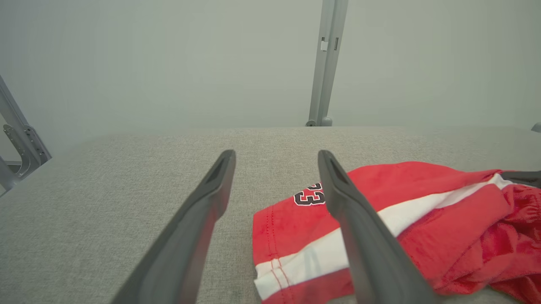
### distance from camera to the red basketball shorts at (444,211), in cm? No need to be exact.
17 centimetres

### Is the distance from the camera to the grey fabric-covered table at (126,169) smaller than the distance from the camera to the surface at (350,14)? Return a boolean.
true

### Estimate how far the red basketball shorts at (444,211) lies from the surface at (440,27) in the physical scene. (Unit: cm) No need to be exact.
69 centimetres

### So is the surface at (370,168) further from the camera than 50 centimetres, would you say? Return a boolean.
false

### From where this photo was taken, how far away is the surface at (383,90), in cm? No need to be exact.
70 centimetres

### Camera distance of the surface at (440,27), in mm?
597 millimetres

